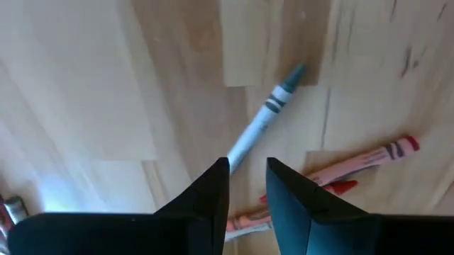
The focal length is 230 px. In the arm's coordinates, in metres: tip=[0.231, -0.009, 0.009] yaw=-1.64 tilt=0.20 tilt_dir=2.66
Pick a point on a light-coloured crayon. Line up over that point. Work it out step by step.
Light-coloured crayon: at (266, 117)
Spot straight below the gripper: (249, 147)
Offset right in the picture ≈ 0.007 m
Offset up in the picture ≈ 0.019 m
Picture right, in the arm's axes = (cos(yaw), sin(yaw)) = (cos(-1.64), sin(-1.64)) = (-0.069, -0.998)
Picture up, in the arm's axes = (-sin(yaw), cos(yaw)) = (0.998, -0.069)
Move = offset right × picture right + offset up × picture up = 0.007 × (-0.069, -0.998) + 0.019 × (0.998, -0.069) = (0.018, -0.008) m
Goal = tip + move = (0.231, -0.009) + (0.018, -0.008) = (0.249, -0.017) m
Distance to move = √(0.018² + (-0.008)²) = 0.01970 m
Already lined up (within 0.02 m)? 0.01970 < 0.02, so yes
